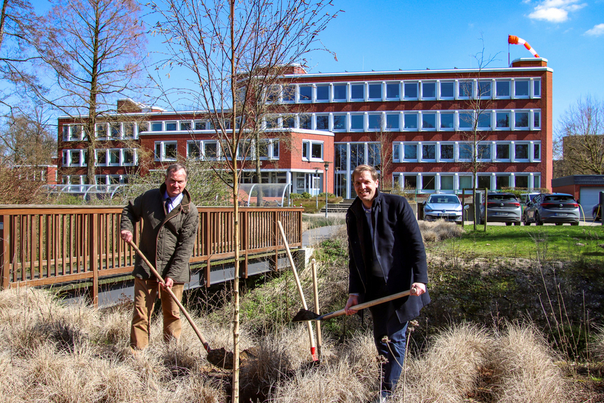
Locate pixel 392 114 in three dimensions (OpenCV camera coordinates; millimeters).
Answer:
(9134, -8794, 43969)

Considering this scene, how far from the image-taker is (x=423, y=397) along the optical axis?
3.13 metres

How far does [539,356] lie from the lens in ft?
12.9

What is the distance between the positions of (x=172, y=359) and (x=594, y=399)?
3.55 meters

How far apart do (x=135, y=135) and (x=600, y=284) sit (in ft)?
152

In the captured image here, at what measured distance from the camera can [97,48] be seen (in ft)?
62.6

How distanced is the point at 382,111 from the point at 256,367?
41.7 meters

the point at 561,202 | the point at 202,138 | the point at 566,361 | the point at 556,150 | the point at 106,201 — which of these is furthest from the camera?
the point at 556,150

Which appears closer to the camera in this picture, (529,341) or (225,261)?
(529,341)

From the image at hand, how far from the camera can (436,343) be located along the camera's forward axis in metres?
4.42

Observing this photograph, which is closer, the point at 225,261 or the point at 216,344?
the point at 216,344

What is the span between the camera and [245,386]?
377 cm

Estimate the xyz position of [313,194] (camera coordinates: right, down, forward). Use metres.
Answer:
(1.05, -0.63, 38.94)

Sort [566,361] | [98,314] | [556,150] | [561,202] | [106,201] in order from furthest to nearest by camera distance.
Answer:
1. [556,150]
2. [561,202]
3. [106,201]
4. [98,314]
5. [566,361]

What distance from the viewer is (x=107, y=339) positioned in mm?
4594

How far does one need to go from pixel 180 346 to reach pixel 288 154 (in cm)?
3436

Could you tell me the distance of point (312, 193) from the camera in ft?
128

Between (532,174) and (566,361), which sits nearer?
(566,361)

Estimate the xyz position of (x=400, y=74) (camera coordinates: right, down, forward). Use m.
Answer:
(9.93, -12.76, 43.59)

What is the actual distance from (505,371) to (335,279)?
4319 mm

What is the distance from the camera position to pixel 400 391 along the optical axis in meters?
3.16

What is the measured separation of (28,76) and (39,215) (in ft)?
42.3

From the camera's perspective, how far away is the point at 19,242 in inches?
237
